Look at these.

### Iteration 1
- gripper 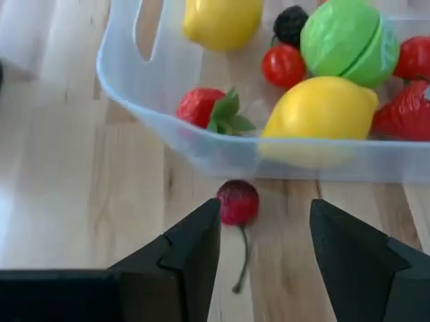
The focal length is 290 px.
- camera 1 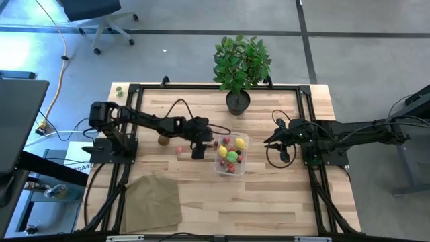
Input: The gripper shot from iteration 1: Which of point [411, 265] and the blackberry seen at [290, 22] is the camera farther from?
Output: the blackberry seen at [290, 22]
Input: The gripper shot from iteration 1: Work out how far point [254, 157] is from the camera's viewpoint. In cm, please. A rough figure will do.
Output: 13 centimetres

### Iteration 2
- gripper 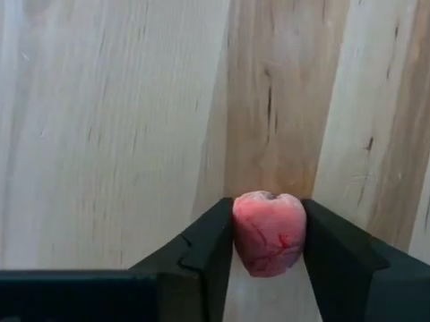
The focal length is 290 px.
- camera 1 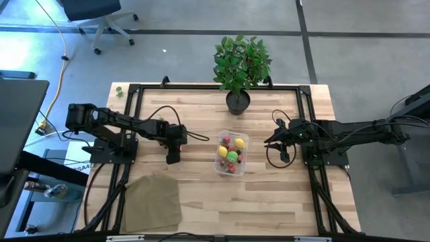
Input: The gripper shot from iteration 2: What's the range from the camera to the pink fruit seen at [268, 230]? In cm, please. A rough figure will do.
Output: 9 centimetres
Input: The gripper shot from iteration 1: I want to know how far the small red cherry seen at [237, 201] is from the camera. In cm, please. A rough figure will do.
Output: 14 centimetres
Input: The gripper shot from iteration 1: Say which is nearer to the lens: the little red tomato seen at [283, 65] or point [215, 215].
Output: point [215, 215]
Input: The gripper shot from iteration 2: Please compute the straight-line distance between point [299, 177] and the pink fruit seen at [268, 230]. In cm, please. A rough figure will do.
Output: 3 centimetres
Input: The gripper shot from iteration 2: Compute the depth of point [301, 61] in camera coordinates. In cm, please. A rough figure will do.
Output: 10 centimetres
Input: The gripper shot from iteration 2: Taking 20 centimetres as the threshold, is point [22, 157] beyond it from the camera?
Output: no
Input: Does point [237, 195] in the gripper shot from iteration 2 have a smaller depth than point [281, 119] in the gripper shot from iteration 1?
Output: yes
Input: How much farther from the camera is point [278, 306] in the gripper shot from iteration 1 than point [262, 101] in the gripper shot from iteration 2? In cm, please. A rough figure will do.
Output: 3 centimetres
